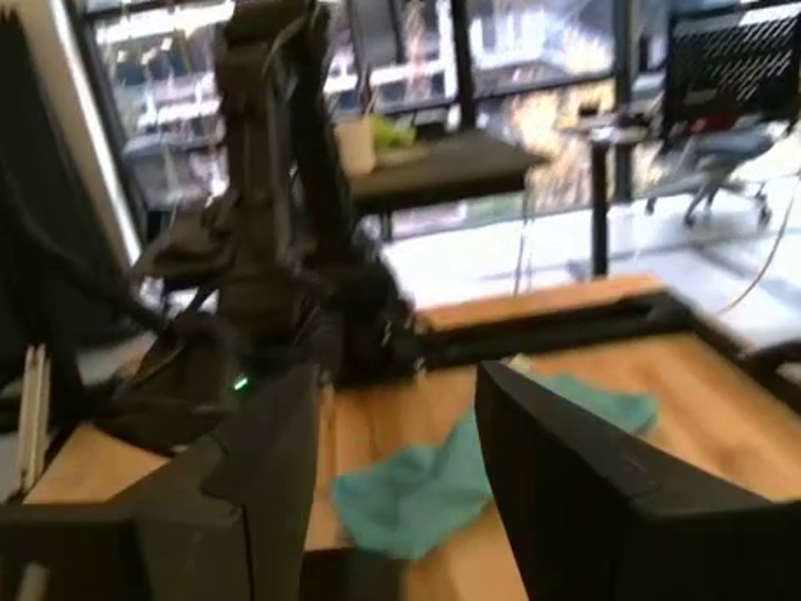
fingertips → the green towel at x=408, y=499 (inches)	15.0
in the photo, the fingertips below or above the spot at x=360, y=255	below
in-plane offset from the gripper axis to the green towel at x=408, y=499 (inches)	1.5 to the right, 10.4 down
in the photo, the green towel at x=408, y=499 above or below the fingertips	below
